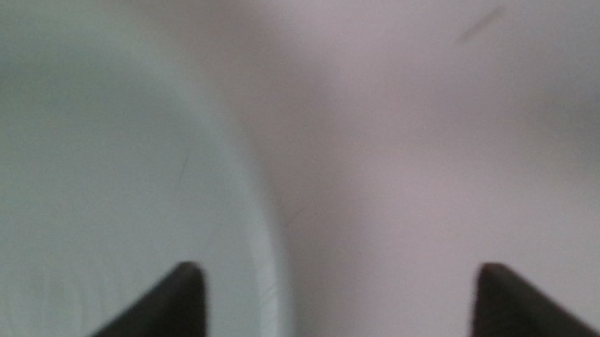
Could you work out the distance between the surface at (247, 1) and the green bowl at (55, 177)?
It comes to 0.093 m.
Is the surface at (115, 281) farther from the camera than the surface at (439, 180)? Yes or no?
Yes.
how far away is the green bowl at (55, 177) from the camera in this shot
It's about 0.206 m away.
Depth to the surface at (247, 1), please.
It's 0.188 m away.
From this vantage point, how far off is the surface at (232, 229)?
The camera is 0.191 m from the surface at (232, 229).
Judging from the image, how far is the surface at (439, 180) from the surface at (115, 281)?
Best guess: 0.118 m.
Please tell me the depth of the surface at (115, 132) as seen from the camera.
Its depth is about 0.198 m.
